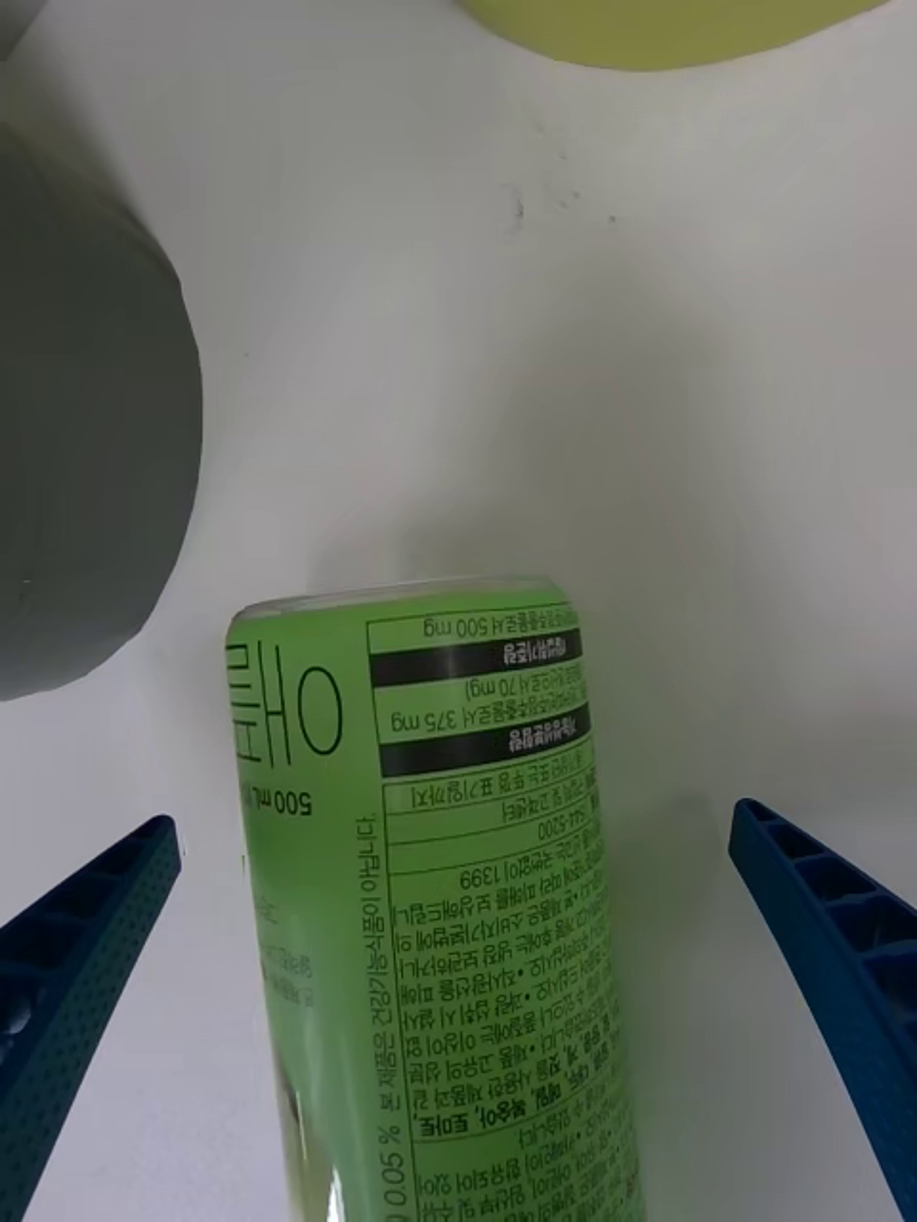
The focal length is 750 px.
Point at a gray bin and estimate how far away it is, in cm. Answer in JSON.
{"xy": [85, 461], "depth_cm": 16.7}
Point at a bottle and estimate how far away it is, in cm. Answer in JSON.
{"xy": [447, 900], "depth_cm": 10.7}
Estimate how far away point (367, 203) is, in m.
0.176
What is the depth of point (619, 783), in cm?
15.6
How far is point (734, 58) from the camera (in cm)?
14.2
